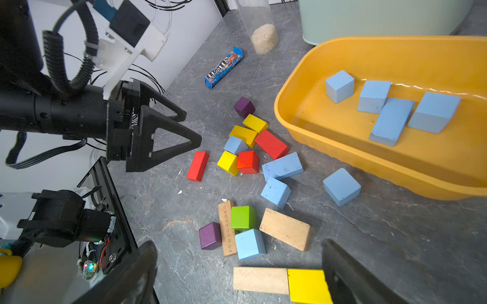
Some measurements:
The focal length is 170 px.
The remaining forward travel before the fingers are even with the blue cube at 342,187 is 10.5 centimetres.
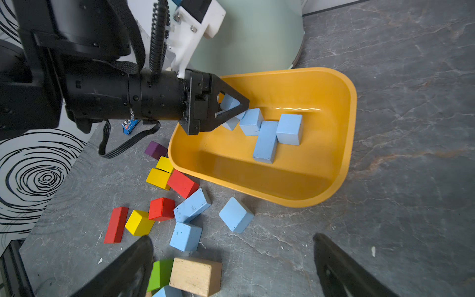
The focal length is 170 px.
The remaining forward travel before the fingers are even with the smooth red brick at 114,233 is 14.8 centimetres.
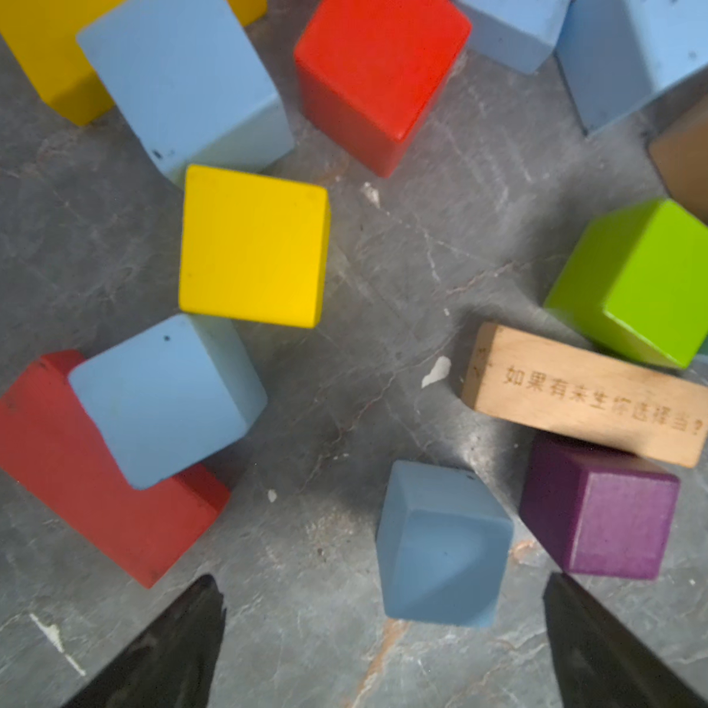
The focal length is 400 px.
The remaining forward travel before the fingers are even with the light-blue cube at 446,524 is 1.0 centimetres.
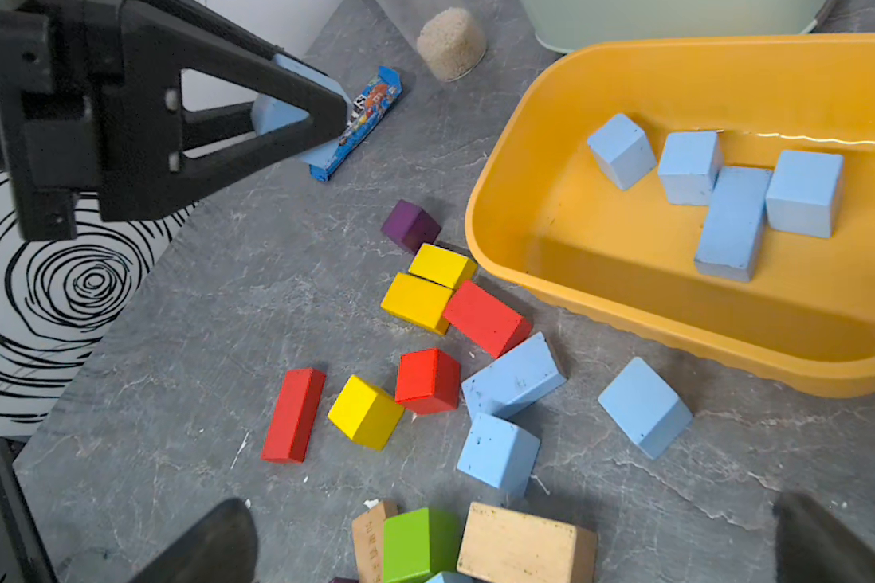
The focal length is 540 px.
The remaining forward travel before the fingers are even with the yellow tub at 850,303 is 15.5 centimetres.
